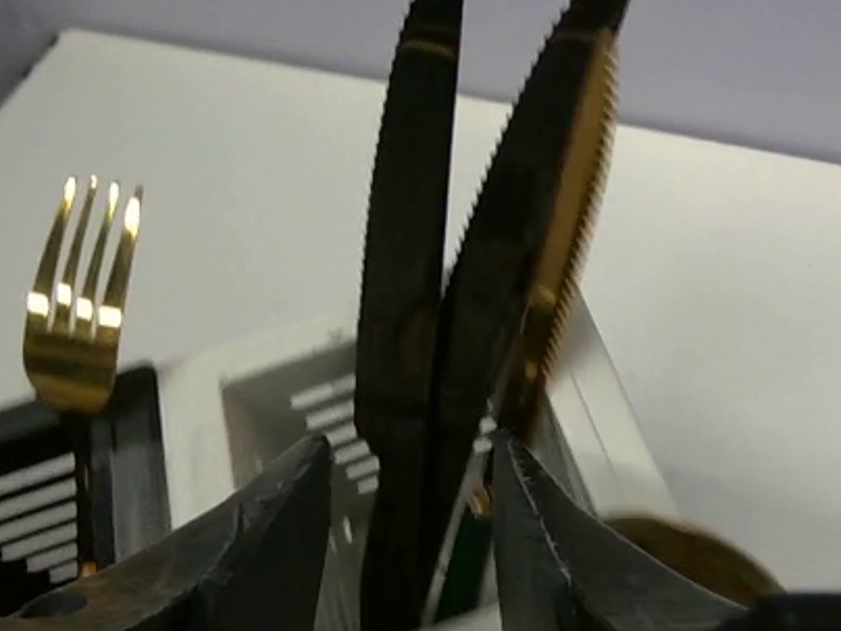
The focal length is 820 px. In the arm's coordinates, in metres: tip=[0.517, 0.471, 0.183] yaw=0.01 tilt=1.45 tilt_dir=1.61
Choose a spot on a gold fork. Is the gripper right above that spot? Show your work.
Gold fork: at (71, 327)
Going straight down, the gripper lands at: (479, 587)
Gap right in the picture ≈ -0.081 m
Gap up in the picture ≈ 0.040 m
Picture right, in the arm's axes = (cos(yaw), sin(yaw)) = (cos(0.01), sin(0.01)) = (1.000, 0.010)
Picture up, in the arm's axes = (-sin(yaw), cos(yaw)) = (-0.010, 1.000)
Move = gap right * picture right + gap up * picture up = -0.081 * (1.000, 0.010) + 0.040 * (-0.010, 1.000) = (-0.081, 0.039) m
Target = tip + move = (0.517, 0.471) + (-0.081, 0.039) = (0.436, 0.510) m
Distance to move = sqrt((-0.081)^2 + 0.039^2) = 0.090 m
Lined up (within 0.02 m)? 0.090 >= 0.02, so no
